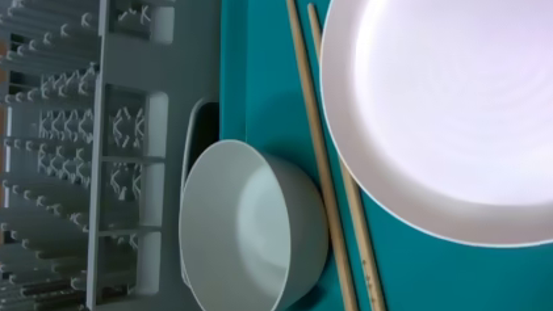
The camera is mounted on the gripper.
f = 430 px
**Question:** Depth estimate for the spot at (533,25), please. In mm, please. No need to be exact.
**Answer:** 186 mm

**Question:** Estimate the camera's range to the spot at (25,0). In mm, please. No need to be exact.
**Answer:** 609 mm

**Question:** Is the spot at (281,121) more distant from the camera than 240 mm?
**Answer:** yep

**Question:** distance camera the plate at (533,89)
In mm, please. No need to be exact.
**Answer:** 184 mm

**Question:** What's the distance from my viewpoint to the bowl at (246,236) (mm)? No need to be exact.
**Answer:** 328 mm

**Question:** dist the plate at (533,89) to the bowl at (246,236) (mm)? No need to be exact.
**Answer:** 219 mm

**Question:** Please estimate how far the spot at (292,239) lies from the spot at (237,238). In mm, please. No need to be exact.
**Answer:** 110 mm

